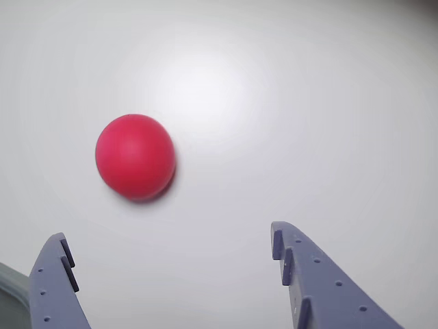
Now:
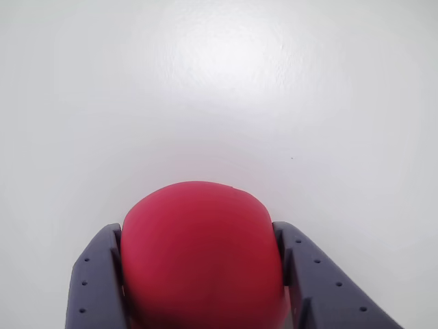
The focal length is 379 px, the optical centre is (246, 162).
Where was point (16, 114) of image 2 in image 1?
[63, 134]
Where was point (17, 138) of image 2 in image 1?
[65, 148]
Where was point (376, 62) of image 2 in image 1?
[255, 73]
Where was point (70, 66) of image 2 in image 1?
[94, 104]
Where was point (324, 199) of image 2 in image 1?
[236, 151]
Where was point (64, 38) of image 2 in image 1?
[87, 89]
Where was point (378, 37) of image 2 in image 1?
[255, 59]
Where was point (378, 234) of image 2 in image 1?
[274, 167]
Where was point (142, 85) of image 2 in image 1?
[134, 108]
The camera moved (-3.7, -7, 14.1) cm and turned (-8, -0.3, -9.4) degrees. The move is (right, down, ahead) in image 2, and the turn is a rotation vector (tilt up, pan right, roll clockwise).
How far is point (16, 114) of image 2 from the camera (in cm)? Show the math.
In image 1: (63, 134)
Lens distortion: too large to triangulate
Depth by eye ~ 16.0 cm
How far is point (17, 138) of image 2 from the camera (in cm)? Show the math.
In image 1: (65, 148)
Lens distortion: too large to triangulate
Depth by eye ~ 16.1 cm
